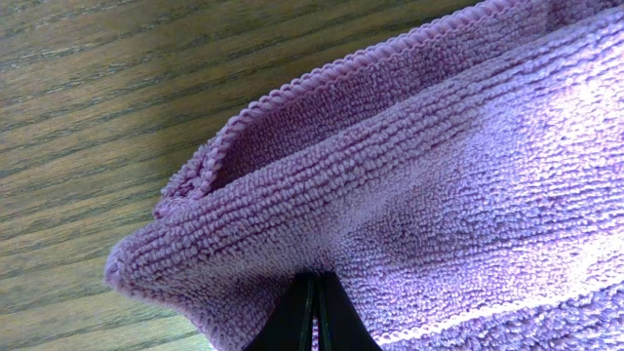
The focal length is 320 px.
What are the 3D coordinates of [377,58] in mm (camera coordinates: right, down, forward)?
(15, -27, 74)

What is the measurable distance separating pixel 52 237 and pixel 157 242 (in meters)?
0.048

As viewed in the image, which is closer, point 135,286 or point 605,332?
point 135,286

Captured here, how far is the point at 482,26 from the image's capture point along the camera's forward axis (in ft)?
0.236

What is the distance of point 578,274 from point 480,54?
0.065 metres

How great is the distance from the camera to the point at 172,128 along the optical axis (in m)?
0.083

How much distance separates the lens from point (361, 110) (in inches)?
3.02

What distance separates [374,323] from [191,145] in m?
0.071

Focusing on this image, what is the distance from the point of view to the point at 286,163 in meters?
0.068

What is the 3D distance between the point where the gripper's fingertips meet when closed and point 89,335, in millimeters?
71

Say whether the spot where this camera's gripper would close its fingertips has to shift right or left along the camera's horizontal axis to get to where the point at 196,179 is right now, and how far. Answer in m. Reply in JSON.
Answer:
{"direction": "left", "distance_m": 0.028}

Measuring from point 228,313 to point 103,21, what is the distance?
80 millimetres

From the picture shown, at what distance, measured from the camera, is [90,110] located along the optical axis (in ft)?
0.268

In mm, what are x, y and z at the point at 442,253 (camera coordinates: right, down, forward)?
(33, 20, 83)

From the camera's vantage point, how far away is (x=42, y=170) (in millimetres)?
85

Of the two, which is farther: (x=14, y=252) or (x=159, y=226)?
(x=14, y=252)

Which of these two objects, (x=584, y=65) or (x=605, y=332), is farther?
(x=605, y=332)

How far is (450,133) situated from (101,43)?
8.6 centimetres

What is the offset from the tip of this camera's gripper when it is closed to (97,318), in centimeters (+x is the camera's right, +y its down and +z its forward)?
(-6.6, 1.0, 0.1)

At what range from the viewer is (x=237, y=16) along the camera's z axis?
7.8 centimetres

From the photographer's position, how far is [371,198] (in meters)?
0.073

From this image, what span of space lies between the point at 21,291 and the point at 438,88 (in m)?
0.127

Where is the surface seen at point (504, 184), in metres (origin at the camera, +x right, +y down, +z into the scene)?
(0.047, 0.002, 0.078)

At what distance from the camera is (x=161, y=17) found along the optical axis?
3.05 inches
